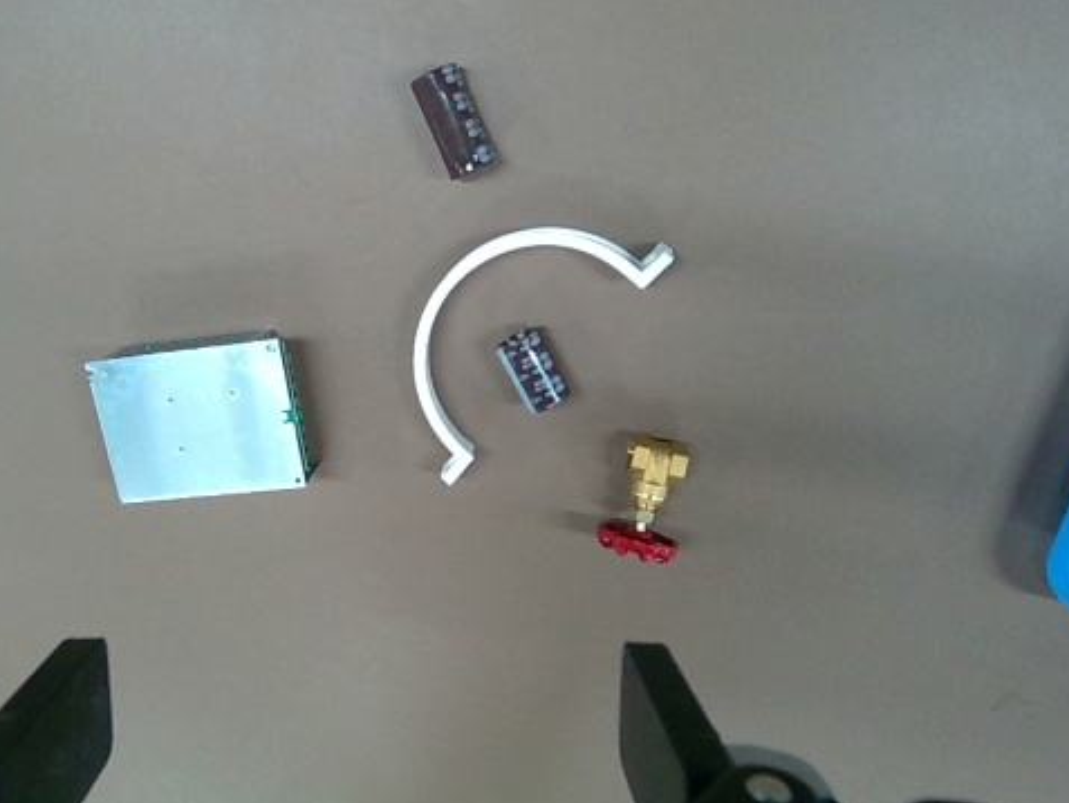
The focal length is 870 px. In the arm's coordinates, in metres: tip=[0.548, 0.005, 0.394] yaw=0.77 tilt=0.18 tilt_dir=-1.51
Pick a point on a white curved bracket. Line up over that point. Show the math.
White curved bracket: at (639, 272)
Spot straight below the gripper: (478, 318)
Offset right in the image ≈ 0.096 m
Offset up in the image ≈ 0.033 m
Image right, in the arm's axes = (cos(yaw), sin(yaw)) = (cos(0.77), sin(0.77)) = (0.718, 0.696)
Image up, in the arm's axes = (-sin(yaw), cos(yaw)) = (-0.696, 0.718)
Move = offset right · image right + offset up · image up = 0.096 · (0.718, 0.696) + 0.033 · (-0.696, 0.718) = (0.046, 0.091) m
Goal = tip + move = (0.548, 0.005) + (0.046, 0.091) = (0.594, 0.096) m
Distance to move = √(0.046² + 0.091²) = 0.102 m
Lined up before the move (within 0.02 m)? 0.102 ≥ 0.02, so no
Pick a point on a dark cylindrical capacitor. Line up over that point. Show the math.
Dark cylindrical capacitor: at (444, 95)
Spot straight below the gripper: (478, 318)
Offset right in the image ≈ -0.017 m
Offset up in the image ≈ 0.135 m
Image right, in the arm's axes = (cos(yaw), sin(yaw)) = (cos(0.77), sin(0.77)) = (0.718, 0.696)
Image up, in the arm's axes = (-sin(yaw), cos(yaw)) = (-0.696, 0.718)
Move = offset right · image right + offset up · image up = -0.017 · (0.718, 0.696) + 0.135 · (-0.696, 0.718) = (-0.106, 0.085) m
Goal = tip + move = (0.548, 0.005) + (-0.106, 0.085) = (0.442, 0.090) m
Distance to move = √((-0.106)² + 0.085²) = 0.136 m
Lined up before the move (within 0.02 m)? 0.136 ≥ 0.02, so no
